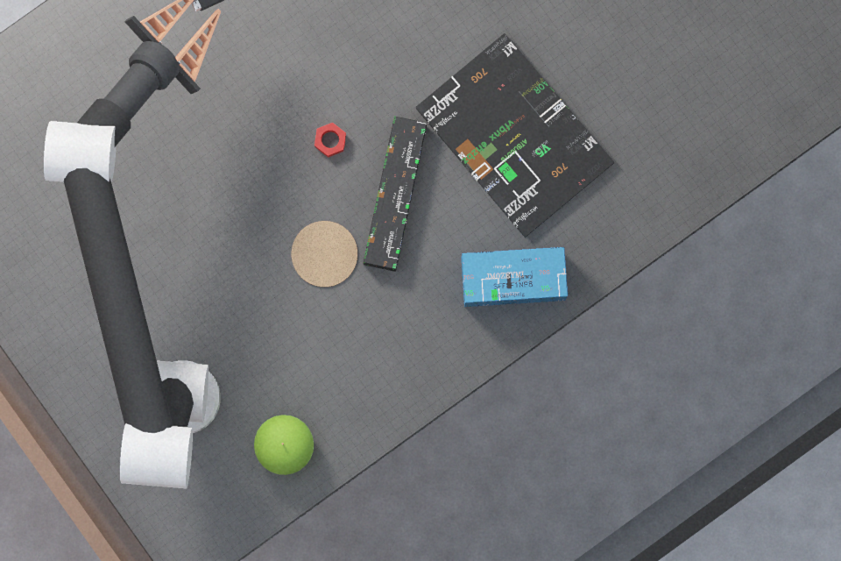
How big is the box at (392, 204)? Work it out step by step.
True size ≈ 19.9 cm
Edges: (379, 267), (410, 119)
Size in the image = √((410 - 379)² + (267 - 119)²) = 151 px
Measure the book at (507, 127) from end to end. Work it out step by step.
True size ≈ 22.5 cm
Edges: (460, 70), (569, 200)
Size in the image = √((569 - 460)² + (200 - 70)²) = 170 px
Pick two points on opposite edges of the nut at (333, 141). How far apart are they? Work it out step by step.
True size ≈ 4.5 cm
Edges: (317, 129), (344, 150)
Size in the image = √((344 - 317)² + (150 - 129)²) = 34 px
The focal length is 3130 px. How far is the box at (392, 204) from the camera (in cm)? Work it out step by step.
Distance = focal length · true size / size in the image = 3130 · 19.9 / 151 = 412.5 cm
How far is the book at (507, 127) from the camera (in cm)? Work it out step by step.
Distance = focal length · true size / size in the image = 3130 · 22.5 / 170 = 414.3 cm
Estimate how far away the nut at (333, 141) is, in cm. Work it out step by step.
Distance = focal length · true size / size in the image = 3130 · 4.5 / 34 = 414.3 cm
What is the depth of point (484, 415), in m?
4.936
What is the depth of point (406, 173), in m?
4.102
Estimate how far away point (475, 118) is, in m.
4.130
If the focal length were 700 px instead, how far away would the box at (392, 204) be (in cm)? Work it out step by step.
Distance = focal length · true size / size in the image = 700 · 19.9 / 151 = 92.3 cm
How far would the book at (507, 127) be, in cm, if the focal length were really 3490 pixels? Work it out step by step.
Distance = focal length · true size / size in the image = 3490 · 22.5 / 170 = 461.9 cm
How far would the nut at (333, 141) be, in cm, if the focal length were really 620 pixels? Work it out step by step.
Distance = focal length · true size / size in the image = 620 · 4.5 / 34 = 82.1 cm
